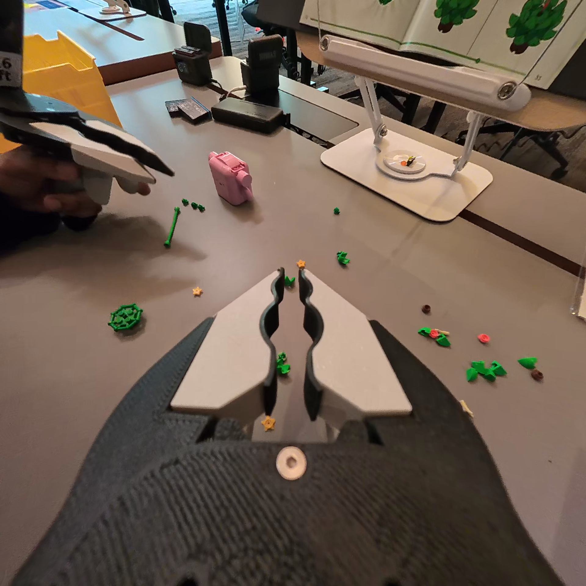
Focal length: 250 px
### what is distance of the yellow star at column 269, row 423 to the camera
Approximately 190 mm.

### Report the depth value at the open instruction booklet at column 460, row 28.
Approximately 204 mm.

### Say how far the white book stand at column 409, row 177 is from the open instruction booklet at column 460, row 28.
Approximately 165 mm.

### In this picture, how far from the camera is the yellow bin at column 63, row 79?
Approximately 357 mm.

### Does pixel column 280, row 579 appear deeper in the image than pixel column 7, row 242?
No.

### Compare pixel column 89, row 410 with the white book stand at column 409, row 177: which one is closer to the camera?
Pixel column 89, row 410.

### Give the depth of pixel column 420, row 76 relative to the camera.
Approximately 224 mm.

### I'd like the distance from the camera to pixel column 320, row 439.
Approximately 186 mm.

